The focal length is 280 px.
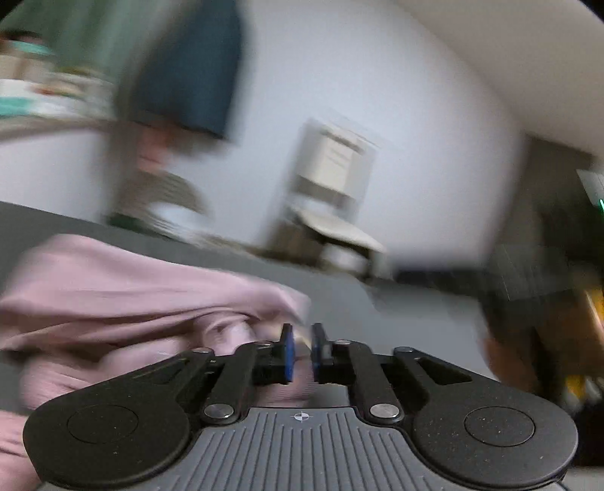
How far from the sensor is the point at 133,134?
1.151 metres

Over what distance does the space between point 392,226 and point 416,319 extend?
149.0 cm

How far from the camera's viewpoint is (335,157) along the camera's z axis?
1.549 m

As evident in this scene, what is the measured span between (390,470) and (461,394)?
33mm

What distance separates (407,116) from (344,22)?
76.2 centimetres

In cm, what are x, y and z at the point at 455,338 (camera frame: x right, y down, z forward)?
(32.7, 16.6, 50.8)

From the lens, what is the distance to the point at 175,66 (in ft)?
2.428

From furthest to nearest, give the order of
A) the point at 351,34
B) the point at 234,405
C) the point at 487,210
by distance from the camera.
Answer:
the point at 487,210 → the point at 351,34 → the point at 234,405

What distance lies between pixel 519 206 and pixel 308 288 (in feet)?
9.047

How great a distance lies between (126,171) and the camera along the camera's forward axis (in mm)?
1233

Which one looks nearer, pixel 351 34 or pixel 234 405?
pixel 234 405

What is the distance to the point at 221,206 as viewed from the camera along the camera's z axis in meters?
1.559

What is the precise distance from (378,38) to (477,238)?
1955 millimetres

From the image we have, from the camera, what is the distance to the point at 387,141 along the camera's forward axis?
164.8 cm

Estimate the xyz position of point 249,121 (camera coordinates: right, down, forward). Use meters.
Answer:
(-0.280, -0.761, 1.382)

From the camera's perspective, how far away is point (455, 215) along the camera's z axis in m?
2.069

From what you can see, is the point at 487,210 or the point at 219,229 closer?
the point at 219,229

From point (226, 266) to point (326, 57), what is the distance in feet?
4.913

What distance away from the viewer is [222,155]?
4.703ft

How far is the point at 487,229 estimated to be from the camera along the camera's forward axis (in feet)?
7.491

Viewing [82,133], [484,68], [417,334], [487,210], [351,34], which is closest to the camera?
[417,334]

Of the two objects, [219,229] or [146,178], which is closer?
[146,178]

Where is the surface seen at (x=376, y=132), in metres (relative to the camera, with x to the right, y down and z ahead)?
(0.488, -0.815, 1.605)
